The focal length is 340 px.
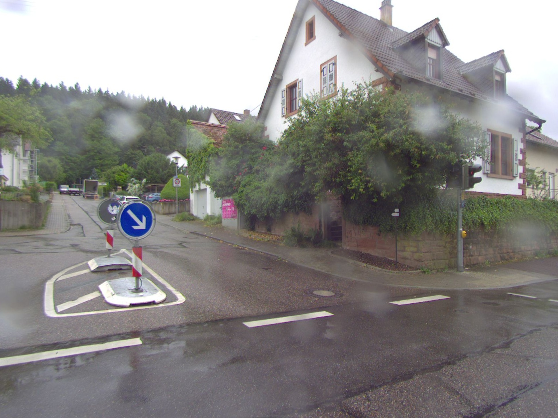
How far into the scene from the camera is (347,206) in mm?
11754

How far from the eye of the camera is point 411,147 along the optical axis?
8733 mm

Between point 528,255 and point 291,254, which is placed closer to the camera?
point 291,254

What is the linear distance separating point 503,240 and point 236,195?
10.8 meters

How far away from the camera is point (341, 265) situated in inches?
380

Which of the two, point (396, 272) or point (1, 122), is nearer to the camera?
point (396, 272)

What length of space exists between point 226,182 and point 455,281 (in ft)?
41.4

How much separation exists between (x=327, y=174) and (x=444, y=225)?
3.84 meters

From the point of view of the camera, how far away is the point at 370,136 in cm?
978

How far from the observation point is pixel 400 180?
898 centimetres

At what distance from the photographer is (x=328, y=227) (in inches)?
542

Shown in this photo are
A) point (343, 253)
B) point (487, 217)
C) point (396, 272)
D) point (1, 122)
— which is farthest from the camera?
point (1, 122)

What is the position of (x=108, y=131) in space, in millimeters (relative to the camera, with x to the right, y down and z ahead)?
(-2841, -1248, 5616)

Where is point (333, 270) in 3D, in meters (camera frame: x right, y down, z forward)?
(1.44, 1.58, 9.17)

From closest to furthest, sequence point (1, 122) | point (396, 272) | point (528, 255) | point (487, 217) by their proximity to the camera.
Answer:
point (396, 272) → point (487, 217) → point (528, 255) → point (1, 122)

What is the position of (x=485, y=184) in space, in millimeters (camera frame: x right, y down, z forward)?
(9361, -1078, 15994)

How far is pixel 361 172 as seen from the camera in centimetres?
902

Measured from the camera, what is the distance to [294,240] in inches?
504

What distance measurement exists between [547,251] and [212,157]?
17.6m

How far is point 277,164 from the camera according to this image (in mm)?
10612

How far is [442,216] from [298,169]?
4423 millimetres

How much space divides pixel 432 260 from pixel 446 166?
8.63 ft
